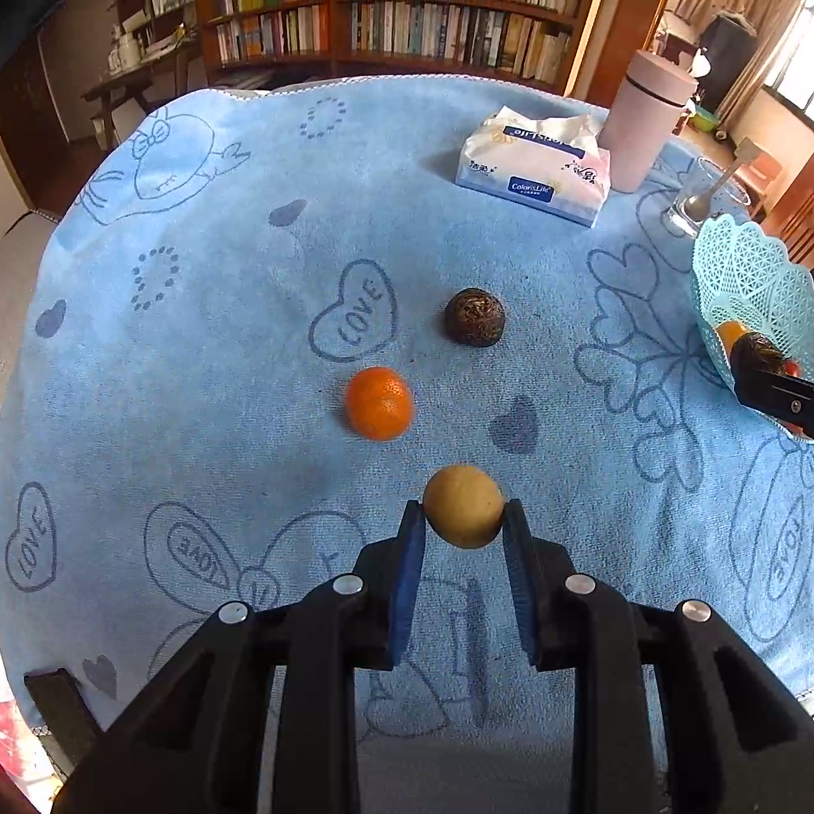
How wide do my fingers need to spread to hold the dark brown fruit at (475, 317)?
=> Approximately 3.8 cm
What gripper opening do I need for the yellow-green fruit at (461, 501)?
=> Approximately 2.5 cm
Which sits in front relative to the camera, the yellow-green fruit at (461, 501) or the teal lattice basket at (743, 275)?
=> The yellow-green fruit
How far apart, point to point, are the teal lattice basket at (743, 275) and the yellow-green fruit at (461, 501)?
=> Approximately 37.4 cm
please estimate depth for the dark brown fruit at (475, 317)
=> Approximately 23.0 cm
